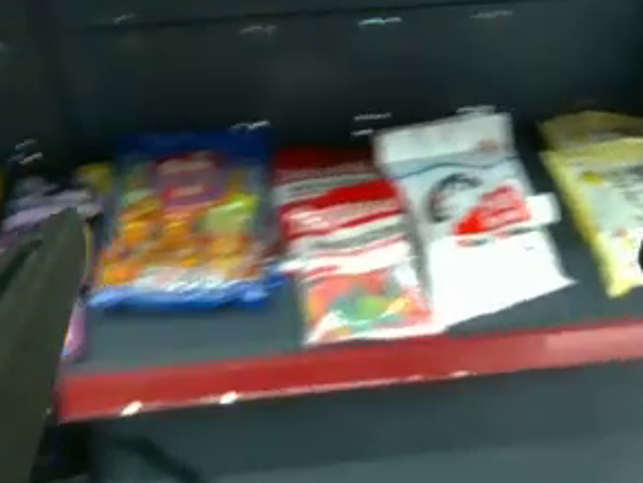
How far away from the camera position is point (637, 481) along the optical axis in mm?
987

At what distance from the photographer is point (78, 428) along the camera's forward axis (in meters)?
0.992

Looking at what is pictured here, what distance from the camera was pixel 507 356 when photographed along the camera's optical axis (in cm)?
68.7

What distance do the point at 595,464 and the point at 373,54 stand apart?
2.121 feet

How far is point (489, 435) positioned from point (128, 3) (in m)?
0.740

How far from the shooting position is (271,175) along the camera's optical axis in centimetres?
81.2

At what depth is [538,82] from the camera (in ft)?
2.768

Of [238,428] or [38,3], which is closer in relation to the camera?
[38,3]

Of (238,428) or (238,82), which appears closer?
(238,82)

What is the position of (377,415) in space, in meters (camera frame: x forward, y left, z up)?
(1.044, -0.079, -0.256)

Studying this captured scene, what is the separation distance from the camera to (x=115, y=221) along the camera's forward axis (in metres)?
0.721

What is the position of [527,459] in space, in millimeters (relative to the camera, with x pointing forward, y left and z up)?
(1005, -287, -308)

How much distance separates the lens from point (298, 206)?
72.6 centimetres

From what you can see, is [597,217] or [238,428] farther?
[238,428]

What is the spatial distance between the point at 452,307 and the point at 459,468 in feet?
1.347

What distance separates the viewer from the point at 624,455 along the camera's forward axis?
1.012 metres

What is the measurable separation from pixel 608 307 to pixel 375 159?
11.35 inches

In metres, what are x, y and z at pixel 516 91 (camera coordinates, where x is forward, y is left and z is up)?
(0.847, -0.224, 0.172)

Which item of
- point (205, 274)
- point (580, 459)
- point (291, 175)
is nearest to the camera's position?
point (205, 274)

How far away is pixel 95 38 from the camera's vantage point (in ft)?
2.398

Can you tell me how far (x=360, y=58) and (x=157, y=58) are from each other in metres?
0.215

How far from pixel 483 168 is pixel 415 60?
145 mm

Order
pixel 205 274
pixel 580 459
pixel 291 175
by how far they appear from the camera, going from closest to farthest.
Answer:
1. pixel 205 274
2. pixel 291 175
3. pixel 580 459
